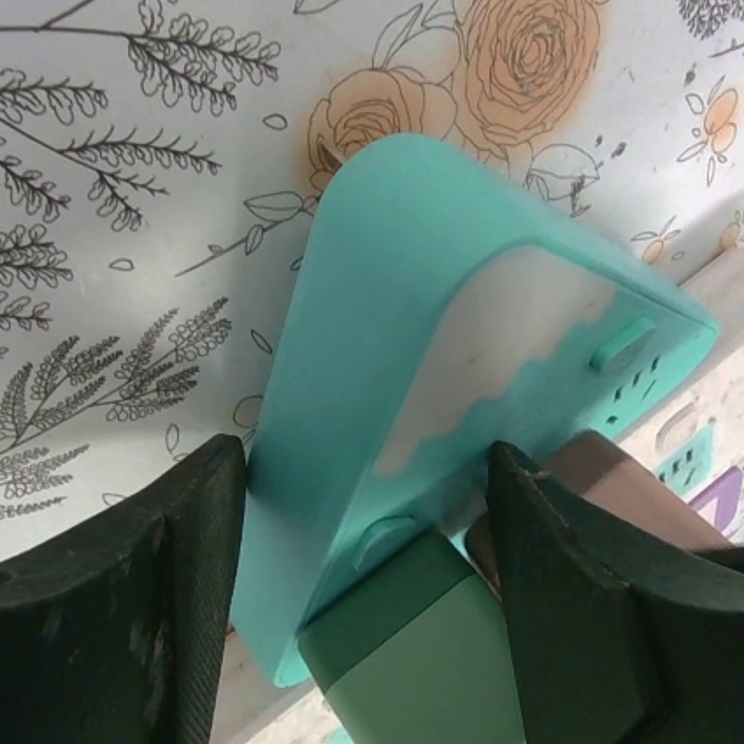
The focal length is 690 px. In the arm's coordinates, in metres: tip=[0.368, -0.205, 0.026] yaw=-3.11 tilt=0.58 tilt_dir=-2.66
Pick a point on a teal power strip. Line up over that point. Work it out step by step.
Teal power strip: at (381, 297)
Spot straight below the gripper: (362, 453)
Offset right in the picture ≈ -0.006 m (measured in the arm's xy plane; from this camera angle, the point appears right of the landing spot)
Offset up in the picture ≈ 0.050 m
Picture right, in the arm's axes = (cos(yaw), sin(yaw)) = (cos(-3.11), sin(-3.11)) = (-1.000, -0.032)
Picture up, in the arm's axes = (-sin(yaw), cos(yaw)) = (0.032, -1.000)
Move = offset right × picture right + offset up × picture up = -0.006 × (-1.000, -0.032) + 0.050 × (0.032, -1.000) = (0.008, -0.050) m
Goal = tip + move = (0.368, -0.205) + (0.008, -0.050) = (0.376, -0.255) m
Distance to move = √(0.008² + (-0.050)²) = 0.051 m
Already lined up (within 0.02 m)? 0.051 ≥ 0.02, so no
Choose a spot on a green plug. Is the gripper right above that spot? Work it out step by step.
Green plug: at (434, 662)
Spot straight below the gripper: (362, 453)
Offset right in the picture ≈ -0.006 m (measured in the arm's xy plane; from this camera angle, the point appears right of the landing spot)
Offset up in the picture ≈ -0.021 m
Picture right, in the arm's axes = (cos(yaw), sin(yaw)) = (cos(-3.11), sin(-3.11)) = (-1.000, -0.032)
Picture up, in the arm's axes = (-sin(yaw), cos(yaw)) = (0.032, -1.000)
Move = offset right × picture right + offset up × picture up = -0.006 × (-1.000, -0.032) + (-0.021) × (0.032, -1.000) = (0.005, 0.021) m
Goal = tip + move = (0.368, -0.205) + (0.005, 0.021) = (0.373, -0.184) m
Distance to move = √(0.005² + 0.021²) = 0.022 m
Lined up (within 0.02 m)? 0.022 ≥ 0.02, so no
